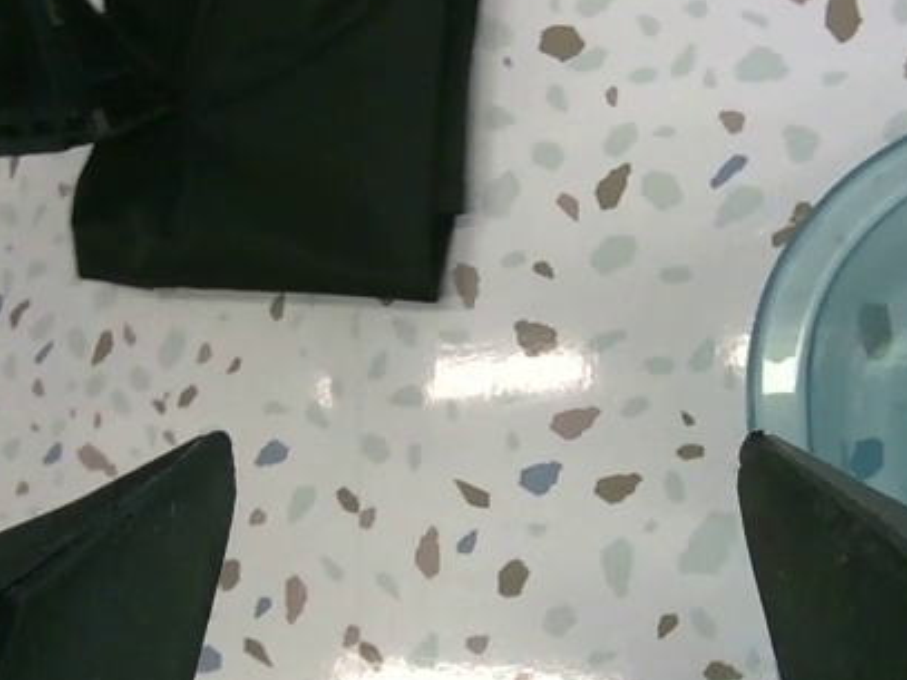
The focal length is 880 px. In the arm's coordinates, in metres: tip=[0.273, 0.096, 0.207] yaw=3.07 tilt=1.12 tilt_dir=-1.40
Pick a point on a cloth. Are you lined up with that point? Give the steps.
Cloth: pixel (304, 10)
Going straight down, the gripper lands at: (728, 492)
Error right in the image ≈ -0.184 m
Error up in the image ≈ 0.228 m
Image right, in the arm's axes = (cos(yaw), sin(yaw)) = (cos(3.07), sin(3.07)) = (-0.997, 0.072)
Image up, in the arm's axes = (-sin(yaw), cos(yaw)) = (-0.072, -0.997)
Move = error right * image right + error up * image up = -0.184 * (-0.997, 0.072) + 0.228 * (-0.072, -0.997) = (0.167, -0.241) m
Goal = tip + move = (0.273, 0.096) + (0.167, -0.241) = (0.440, -0.145) m
Distance to move = sqrt(0.167^2 + (-0.241)^2) = 0.293 m
Lined up (within 0.02 m)? 0.293 >= 0.02, so no
